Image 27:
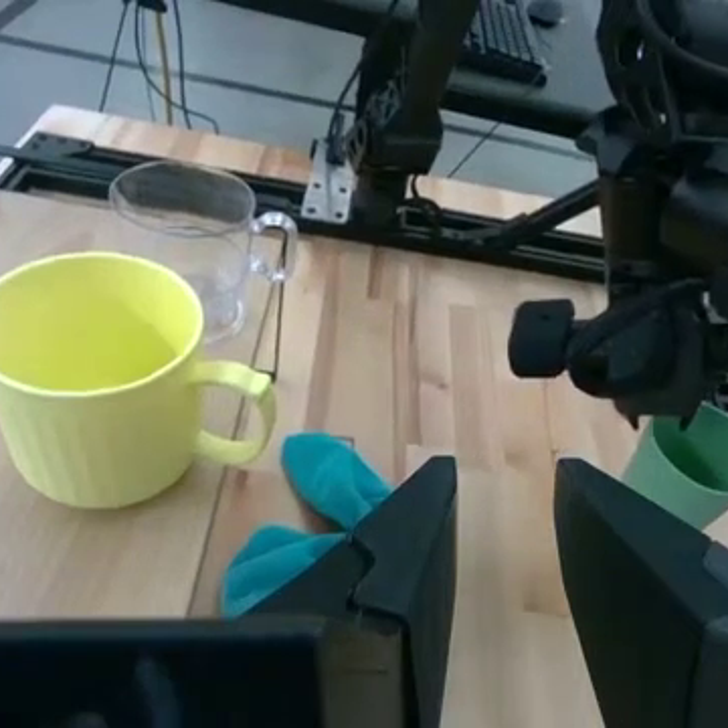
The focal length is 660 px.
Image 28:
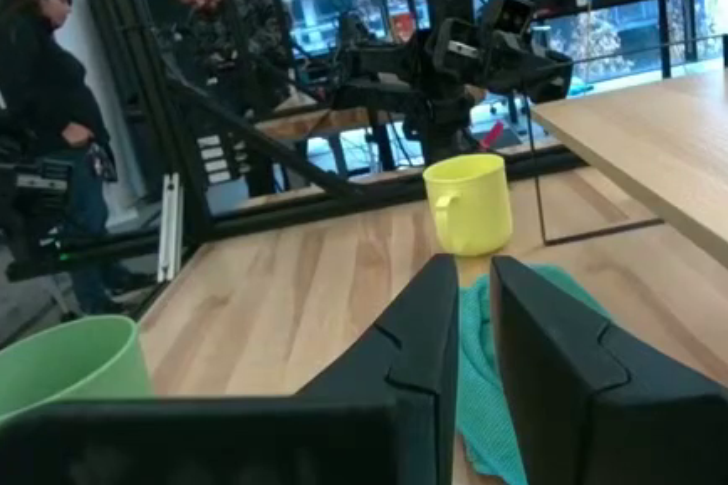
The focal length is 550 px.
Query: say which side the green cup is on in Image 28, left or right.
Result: left
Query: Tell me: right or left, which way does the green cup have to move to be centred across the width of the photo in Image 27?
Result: left
